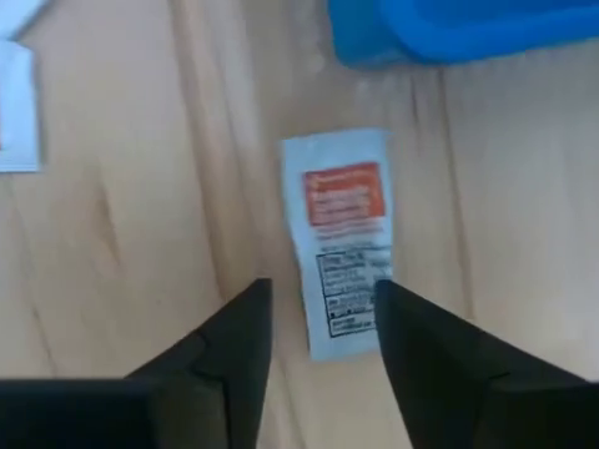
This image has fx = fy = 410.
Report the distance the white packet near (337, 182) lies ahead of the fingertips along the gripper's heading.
Approx. 1.5 cm.
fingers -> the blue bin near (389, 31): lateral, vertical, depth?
You'd move 0.6 cm to the right, 6.2 cm up and 2.7 cm back.
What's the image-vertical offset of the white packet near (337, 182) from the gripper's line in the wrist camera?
Should be 2.7 cm up.
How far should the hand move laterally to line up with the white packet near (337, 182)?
0.4 cm to the right, roughly.
